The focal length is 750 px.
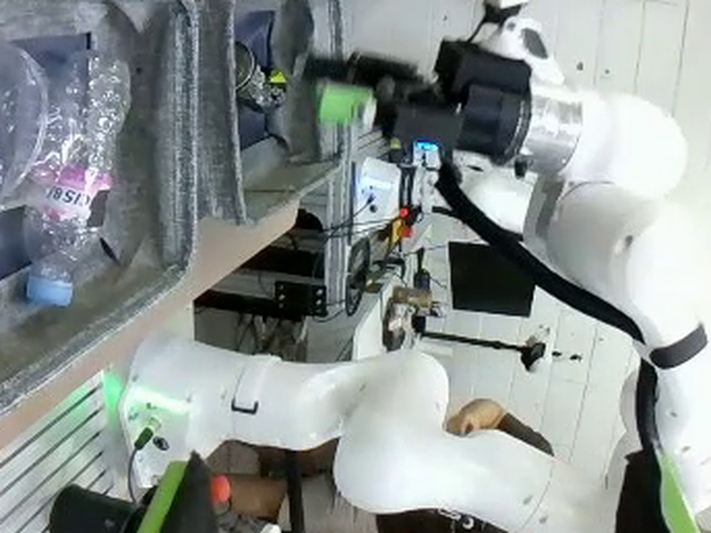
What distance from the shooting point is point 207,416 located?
902 millimetres

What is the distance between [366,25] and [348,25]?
0.300 ft

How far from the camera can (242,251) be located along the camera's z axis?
87.9cm

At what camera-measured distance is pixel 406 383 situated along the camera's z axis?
34.74 inches

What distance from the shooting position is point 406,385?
882mm

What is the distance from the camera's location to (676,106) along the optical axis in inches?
127.51

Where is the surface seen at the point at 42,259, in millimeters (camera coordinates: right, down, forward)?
(-223, -6, 504)

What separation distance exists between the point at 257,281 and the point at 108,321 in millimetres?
1638

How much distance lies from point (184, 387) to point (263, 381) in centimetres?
9.9

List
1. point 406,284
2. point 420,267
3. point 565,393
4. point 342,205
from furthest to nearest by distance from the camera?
point 565,393 > point 420,267 > point 406,284 > point 342,205

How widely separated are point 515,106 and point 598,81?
302.7 cm

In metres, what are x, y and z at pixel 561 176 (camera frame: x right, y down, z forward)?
(0.173, -0.076, 0.612)

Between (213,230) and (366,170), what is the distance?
1195 millimetres

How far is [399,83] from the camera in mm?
549

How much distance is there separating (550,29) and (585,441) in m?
2.095

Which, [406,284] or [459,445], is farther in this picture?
[406,284]

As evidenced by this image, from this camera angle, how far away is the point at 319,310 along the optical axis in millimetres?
2150

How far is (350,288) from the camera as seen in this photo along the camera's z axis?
2.216 metres

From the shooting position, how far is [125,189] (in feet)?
1.853

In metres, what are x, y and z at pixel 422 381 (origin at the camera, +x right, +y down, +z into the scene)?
(0.081, 0.138, 0.896)

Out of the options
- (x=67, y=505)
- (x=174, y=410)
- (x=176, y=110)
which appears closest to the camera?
(x=176, y=110)

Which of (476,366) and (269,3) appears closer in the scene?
(269,3)

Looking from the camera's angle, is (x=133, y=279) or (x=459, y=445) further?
(x=459, y=445)
